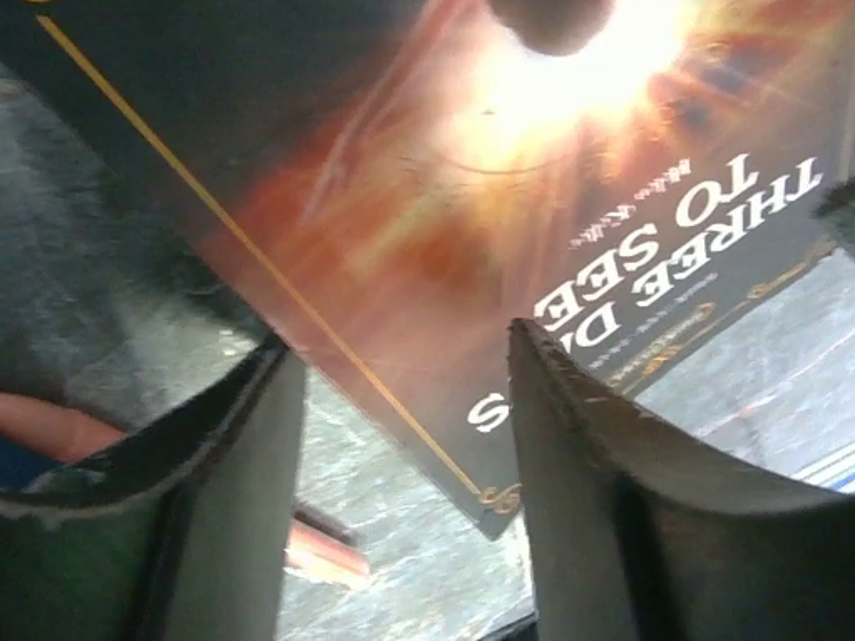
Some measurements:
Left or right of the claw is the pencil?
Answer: left
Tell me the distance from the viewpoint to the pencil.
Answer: 128 mm
